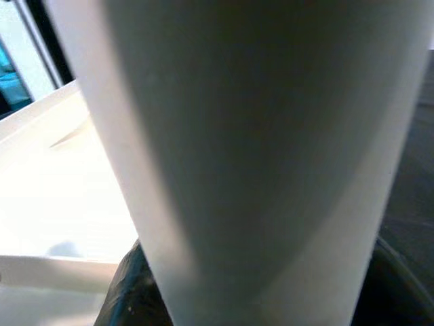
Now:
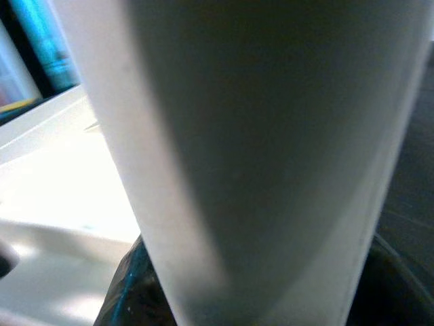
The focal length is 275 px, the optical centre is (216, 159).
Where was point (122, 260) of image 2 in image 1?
on the gripper
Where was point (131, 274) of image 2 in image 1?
on the gripper
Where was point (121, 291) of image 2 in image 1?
on the gripper
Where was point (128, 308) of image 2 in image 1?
on the gripper
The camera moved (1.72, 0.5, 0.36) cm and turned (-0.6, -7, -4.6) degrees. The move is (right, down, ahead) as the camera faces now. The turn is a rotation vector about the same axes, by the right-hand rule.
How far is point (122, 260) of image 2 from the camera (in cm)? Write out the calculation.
Match in image 1: it moves with the camera, so can't triangulate
Depth by eye ≈ 7.1 cm
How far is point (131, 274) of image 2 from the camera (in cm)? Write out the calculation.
Match in image 1: it moves with the camera, so can't triangulate
Depth by eye ≈ 6.2 cm
